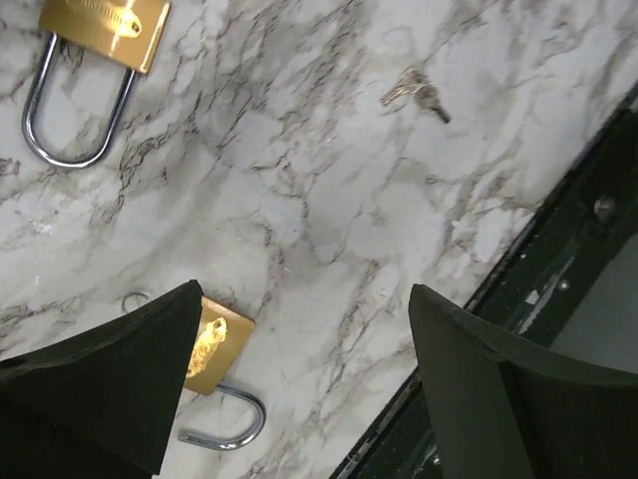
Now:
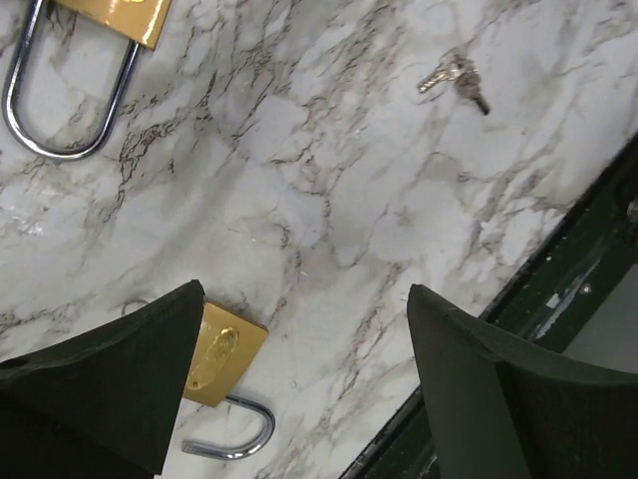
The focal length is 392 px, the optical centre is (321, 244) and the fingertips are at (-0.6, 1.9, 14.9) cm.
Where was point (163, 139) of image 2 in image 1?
[157, 151]
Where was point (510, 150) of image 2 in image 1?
[474, 154]
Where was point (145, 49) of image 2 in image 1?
[140, 75]
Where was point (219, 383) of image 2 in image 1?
[211, 372]
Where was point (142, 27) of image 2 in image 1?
[139, 57]
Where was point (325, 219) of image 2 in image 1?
[304, 219]
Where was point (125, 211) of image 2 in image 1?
[124, 213]
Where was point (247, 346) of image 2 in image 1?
[236, 337]
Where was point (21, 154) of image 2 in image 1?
[36, 164]
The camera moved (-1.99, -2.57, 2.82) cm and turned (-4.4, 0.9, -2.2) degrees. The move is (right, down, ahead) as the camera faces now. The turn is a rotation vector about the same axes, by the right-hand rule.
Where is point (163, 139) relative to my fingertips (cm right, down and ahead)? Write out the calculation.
Same point in image 1: (157, 151)
Lens distortion: small
With the camera's turn undone = (157, 151) rotated by (4.4, -0.9, 2.2) degrees = (150, 111)
Disparity in y = 111 - 139 = -28 px
Pixels from centre = 111 - 244 = -133 px
Depth = (focal length × move down - pixels from centre × move ahead) / disparity = (392 × (-2.57) - (-133) × 2.82) / (-28) = (-1007.44 - (-375.06)) / (-28) = -632.38 / (-28) = 22.6 cm
Right of the camera = (x - centre x) × depth / focal length = (163 - 321) × 22.6 / 392 = -9.1 cm
Down from the camera = (y - centre y) × depth / focal length = (139 - 244) × 22.6 / 392 = -6.1 cm
From the fingertips = (right, down, depth) - fingertips = (-9.1, -6.1, 22.6) - (-0.6, 1.9, 14.9) = (-8.5, -8.0, 7.7) cm
If I closed now, would that point be between the fingertips? no
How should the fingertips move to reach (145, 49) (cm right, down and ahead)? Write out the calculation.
Same point in image 1: (140, 75)
Lens distortion: small
With the camera's turn undone = (140, 75) rotated by (4.4, -0.9, 2.2) degrees = (133, 29)
Disparity in y = 29 - 49 = -20 px
Pixels from centre = 29 - 244 = -215 px
Depth = (focal length × move down - pixels from centre × move ahead) / disparity = (392 × (-2.57) - (-215) × 2.82) / (-20) = (-1007.44 - (-606.3)) / (-20) = -401.14 / (-20) = 20.1 cm
Right of the camera ≈ -9.2 cm
Down from the camera ≈ -10.1 cm
From the fingertips = (right, down, depth) - fingertips = (-9.2, -10.1, 20.1) - (-0.6, 1.9, 14.9) = (-8.6, -12.0, 5.2) cm
If I closed now, would that point be between the fingertips? no
